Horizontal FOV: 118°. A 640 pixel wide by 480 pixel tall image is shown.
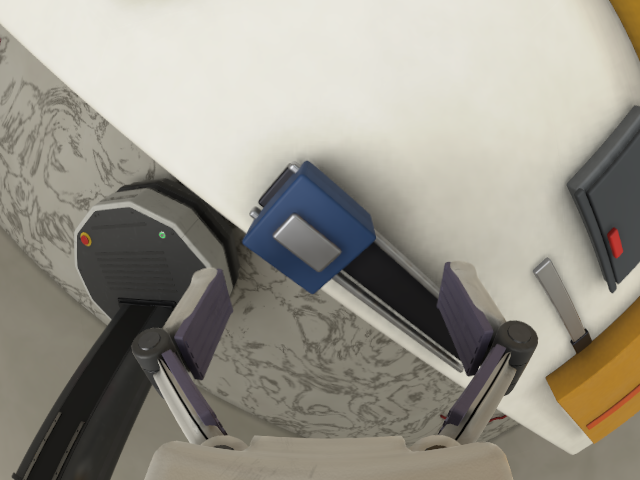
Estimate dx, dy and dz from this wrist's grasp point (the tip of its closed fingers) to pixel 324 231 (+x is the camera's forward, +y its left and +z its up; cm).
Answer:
(1.7, 0.4, 2.5)

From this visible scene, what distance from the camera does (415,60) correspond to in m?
0.147

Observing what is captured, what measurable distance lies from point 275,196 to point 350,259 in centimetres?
5.2

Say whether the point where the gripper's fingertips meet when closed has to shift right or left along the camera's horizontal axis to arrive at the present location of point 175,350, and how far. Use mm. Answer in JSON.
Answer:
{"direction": "left", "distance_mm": 56}

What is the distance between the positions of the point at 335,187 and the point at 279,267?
0.052m

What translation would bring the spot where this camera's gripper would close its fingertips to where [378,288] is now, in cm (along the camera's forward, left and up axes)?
(6.8, -3.3, -1.1)

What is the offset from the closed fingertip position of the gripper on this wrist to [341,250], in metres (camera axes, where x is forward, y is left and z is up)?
(0.020, -0.005, 0.016)

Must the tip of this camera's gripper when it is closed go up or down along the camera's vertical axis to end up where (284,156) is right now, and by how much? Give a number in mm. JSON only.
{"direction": "up", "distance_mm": 70}

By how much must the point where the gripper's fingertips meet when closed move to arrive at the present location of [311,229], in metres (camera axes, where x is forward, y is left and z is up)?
(0.013, 0.010, 0.026)

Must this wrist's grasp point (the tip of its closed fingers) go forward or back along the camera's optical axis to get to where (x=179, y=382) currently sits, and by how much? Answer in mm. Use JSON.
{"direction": "back", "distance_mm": 58}

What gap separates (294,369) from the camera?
4.448 feet

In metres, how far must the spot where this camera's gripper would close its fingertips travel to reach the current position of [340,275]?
0.058

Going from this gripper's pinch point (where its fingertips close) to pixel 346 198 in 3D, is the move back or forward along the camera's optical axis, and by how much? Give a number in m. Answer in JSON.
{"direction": "forward", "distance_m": 0.029}

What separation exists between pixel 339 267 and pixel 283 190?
1.93 inches

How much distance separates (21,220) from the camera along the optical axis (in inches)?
41.13

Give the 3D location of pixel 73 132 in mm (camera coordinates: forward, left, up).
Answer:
(852, 919, 401)

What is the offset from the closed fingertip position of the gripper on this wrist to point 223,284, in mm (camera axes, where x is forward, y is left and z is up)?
(-3, 49, 2)

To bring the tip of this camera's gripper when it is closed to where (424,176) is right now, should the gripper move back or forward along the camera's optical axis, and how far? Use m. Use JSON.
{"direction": "forward", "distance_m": 0.045}

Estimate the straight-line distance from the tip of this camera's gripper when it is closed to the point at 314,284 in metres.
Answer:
0.034

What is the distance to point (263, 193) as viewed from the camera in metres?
0.181
